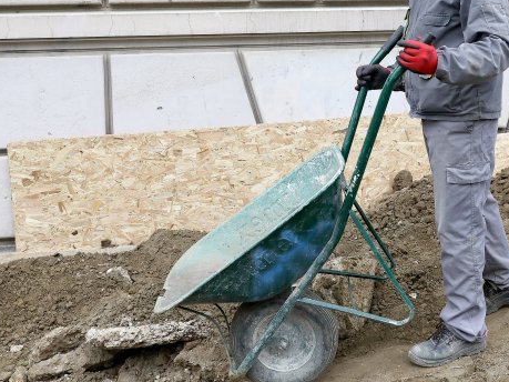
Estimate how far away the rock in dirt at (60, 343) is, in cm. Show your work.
Edge pixels: (29, 352), (84, 332)
True span ~ 27.8 cm
Span in the image = sqrt((84 - 29)**2 + (352 - 332)**2) = 59 px
Focal length ~ 890 px
Depth = focal length * true span / span in the image = 890 * 27.8 / 59 = 419.4 cm
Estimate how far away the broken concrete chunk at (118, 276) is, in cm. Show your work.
Edge pixels: (106, 270), (132, 281)
True span ~ 16.6 cm
Span in the image = sqrt((132 - 106)**2 + (281 - 270)**2) = 28 px
Depth = focal length * true span / span in the image = 890 * 16.6 / 28 = 527.6 cm
